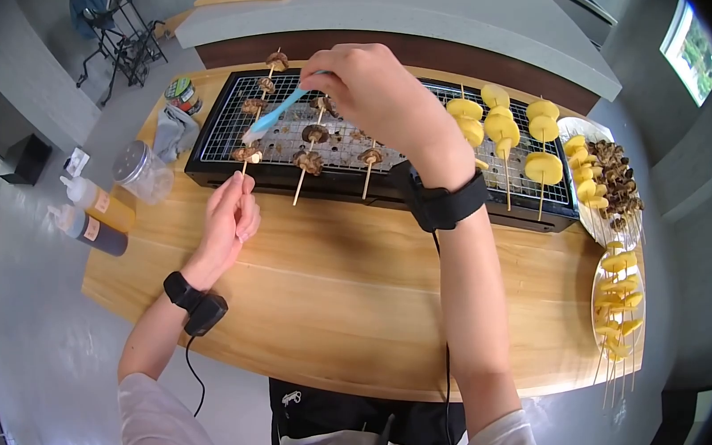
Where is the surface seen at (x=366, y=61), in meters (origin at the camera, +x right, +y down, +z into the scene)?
(0.010, -0.117, 0.174)

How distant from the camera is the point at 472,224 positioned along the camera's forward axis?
0.673ft

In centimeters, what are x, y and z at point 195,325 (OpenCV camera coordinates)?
(-21.2, 13.8, 30.1)

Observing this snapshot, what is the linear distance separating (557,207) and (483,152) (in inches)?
6.17

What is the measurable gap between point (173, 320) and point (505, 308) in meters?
0.397

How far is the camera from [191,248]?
1.223 feet

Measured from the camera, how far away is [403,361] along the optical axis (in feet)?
1.020

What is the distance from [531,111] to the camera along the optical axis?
0.346 meters

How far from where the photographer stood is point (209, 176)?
39.1cm

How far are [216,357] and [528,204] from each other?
480mm

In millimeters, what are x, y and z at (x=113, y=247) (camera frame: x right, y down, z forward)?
(-468, 47, 374)

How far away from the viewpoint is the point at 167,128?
44.8 cm

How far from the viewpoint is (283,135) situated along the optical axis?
43.1 centimetres

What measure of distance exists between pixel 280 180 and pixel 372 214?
0.138 meters

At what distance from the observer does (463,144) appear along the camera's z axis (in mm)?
195

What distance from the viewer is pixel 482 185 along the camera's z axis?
200 millimetres

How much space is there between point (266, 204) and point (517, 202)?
1.172ft
